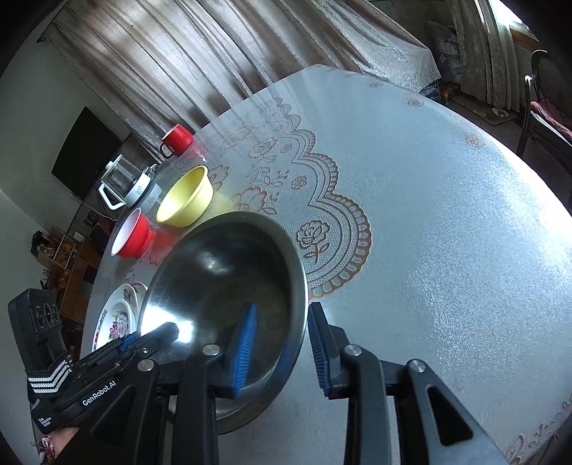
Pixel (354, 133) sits 0.247 m from the camera.
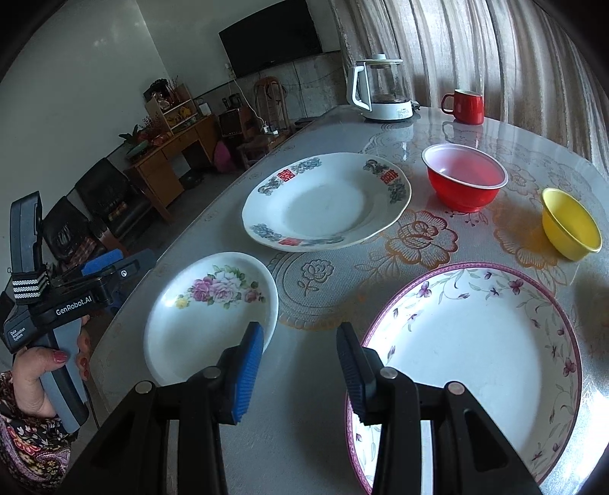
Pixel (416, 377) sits 0.140 m from the camera.
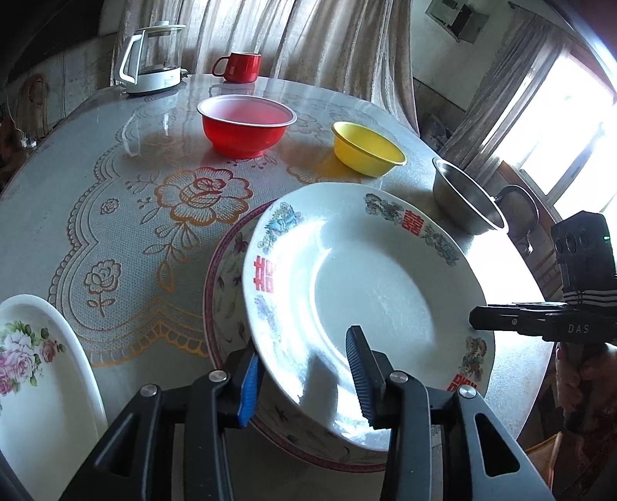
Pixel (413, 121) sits 1.627 m from the camera.
